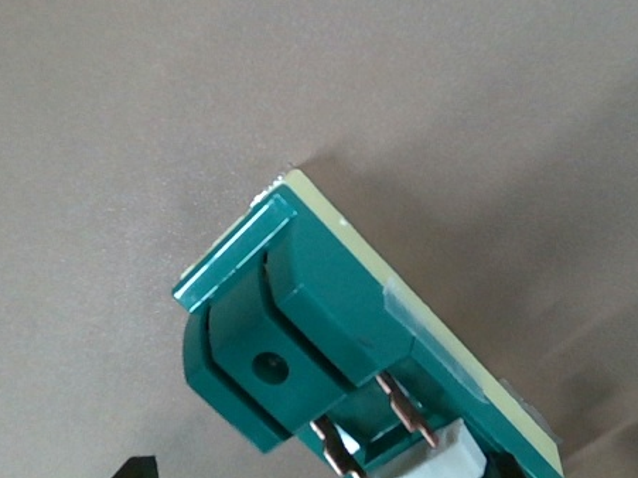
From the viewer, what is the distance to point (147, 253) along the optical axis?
0.575 ft

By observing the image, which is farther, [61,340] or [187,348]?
[61,340]

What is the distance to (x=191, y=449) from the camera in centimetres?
19.7

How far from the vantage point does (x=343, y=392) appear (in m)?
0.121

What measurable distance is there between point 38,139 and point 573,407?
0.182m

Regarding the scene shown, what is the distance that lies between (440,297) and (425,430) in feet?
0.139

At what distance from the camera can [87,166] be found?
17.0 cm

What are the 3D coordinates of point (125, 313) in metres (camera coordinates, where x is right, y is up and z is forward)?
(-0.064, -0.025, 0.184)

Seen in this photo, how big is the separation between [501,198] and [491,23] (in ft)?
0.146

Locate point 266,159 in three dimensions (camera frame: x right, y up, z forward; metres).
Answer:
(-0.014, 0.022, 0.157)

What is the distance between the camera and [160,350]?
0.186m

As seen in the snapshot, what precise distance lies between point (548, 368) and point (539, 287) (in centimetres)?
2.7

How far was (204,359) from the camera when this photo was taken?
12.8 centimetres

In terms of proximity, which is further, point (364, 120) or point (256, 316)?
point (364, 120)

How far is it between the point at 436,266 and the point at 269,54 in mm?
74

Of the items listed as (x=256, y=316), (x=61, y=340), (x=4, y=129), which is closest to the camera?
(x=256, y=316)

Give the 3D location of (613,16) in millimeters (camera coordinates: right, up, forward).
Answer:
(70, 53, 128)

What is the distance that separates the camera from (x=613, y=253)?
14.4cm

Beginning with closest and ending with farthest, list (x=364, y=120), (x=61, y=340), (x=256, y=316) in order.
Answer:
(x=256, y=316) → (x=364, y=120) → (x=61, y=340)

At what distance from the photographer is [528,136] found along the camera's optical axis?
140 millimetres

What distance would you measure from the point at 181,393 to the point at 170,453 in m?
0.027

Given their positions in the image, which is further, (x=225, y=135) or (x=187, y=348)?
(x=225, y=135)

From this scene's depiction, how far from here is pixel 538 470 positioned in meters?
0.141
